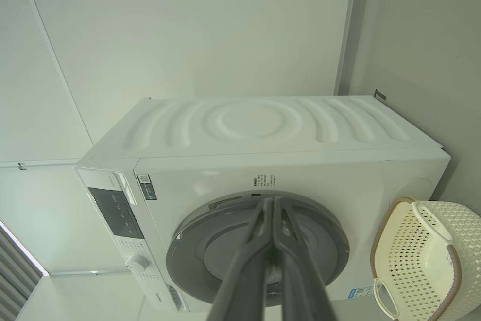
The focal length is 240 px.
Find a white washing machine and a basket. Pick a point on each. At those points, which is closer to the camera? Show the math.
White washing machine: pixel (180, 170), depth ≈ 45.2 cm
Basket: pixel (441, 258), depth ≈ 57.4 cm
Comparison: 45.2 < 57.4
Closer to the camera: white washing machine
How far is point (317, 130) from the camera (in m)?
0.597
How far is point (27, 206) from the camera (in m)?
1.183
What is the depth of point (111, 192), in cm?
47.1
